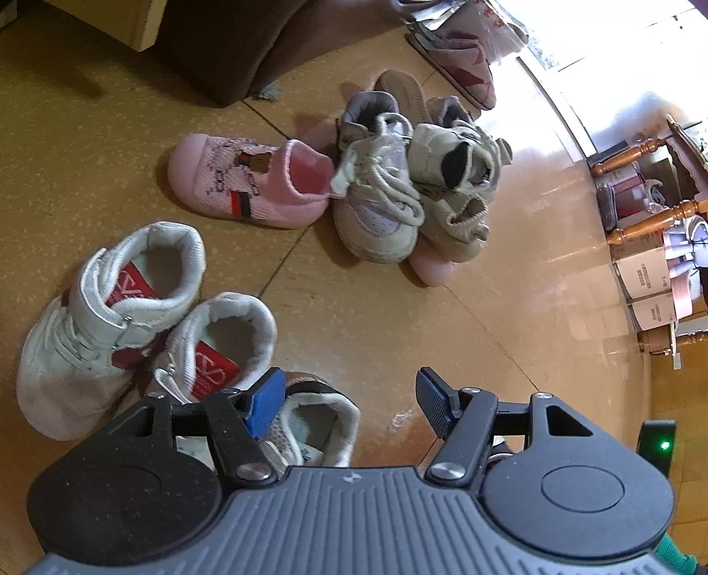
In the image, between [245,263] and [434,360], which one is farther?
[434,360]

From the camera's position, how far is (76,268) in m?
0.170

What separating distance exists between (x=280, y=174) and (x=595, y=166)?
2150mm

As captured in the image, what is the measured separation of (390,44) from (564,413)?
64.4 cm

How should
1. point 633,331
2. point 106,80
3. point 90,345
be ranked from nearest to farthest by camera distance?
point 90,345 < point 106,80 < point 633,331

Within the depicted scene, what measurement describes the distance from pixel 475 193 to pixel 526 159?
617mm

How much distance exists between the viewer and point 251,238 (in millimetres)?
250

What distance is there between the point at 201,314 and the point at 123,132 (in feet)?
0.619

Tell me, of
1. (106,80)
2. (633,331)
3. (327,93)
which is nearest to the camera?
(106,80)

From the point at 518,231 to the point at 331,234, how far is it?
16.71 inches

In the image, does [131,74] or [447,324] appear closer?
[131,74]

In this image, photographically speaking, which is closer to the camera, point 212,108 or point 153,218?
point 153,218

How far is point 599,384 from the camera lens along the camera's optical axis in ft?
2.429

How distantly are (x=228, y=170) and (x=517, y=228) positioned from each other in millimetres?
530

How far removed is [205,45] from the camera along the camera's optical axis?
7.70 inches

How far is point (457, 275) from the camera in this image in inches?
15.78

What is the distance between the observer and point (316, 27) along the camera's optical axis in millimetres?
215

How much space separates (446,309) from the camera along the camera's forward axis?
37.3 cm

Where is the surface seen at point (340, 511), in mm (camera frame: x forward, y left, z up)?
(51, 2, -39)

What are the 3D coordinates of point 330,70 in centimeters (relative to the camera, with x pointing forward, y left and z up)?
(36.2, 2.7, 29.5)

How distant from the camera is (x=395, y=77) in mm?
336

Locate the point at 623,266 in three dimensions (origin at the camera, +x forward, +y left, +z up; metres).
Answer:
(1.220, -1.336, 0.142)

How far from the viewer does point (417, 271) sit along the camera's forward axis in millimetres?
338
